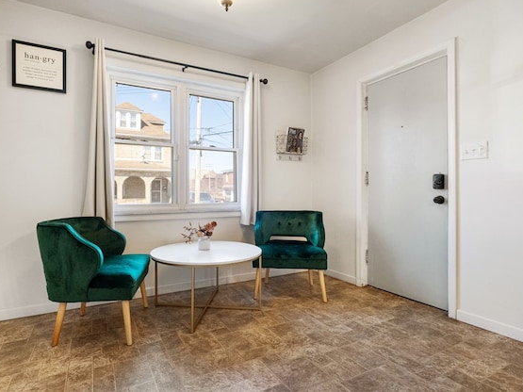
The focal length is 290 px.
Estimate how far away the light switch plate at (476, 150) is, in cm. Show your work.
Edge pixels: (460, 151), (488, 149)
Actual size ≈ 21.6 cm
Size in pixels = √((488 - 460)² + (151 - 149)²) = 28 px
Distance from the camera = focal length × actual size / size in pixels = 290 × 21.6 / 28 = 223.7 cm
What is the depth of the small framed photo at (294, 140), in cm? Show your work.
Edge pixels: (296, 127), (293, 153)
Actual size ≈ 31.9 cm
Size in pixels = √((296 - 293)² + (153 - 127)²) = 26 px
Distance from the camera = focal length × actual size / size in pixels = 290 × 31.9 / 26 = 355.8 cm
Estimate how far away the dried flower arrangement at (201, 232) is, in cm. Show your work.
Edge pixels: (180, 234), (216, 226)
Actual size ≈ 32.0 cm
Size in pixels = √((216 - 180)² + (234 - 226)²) = 37 px
Distance from the camera = focal length × actual size / size in pixels = 290 × 32.0 / 37 = 250.8 cm
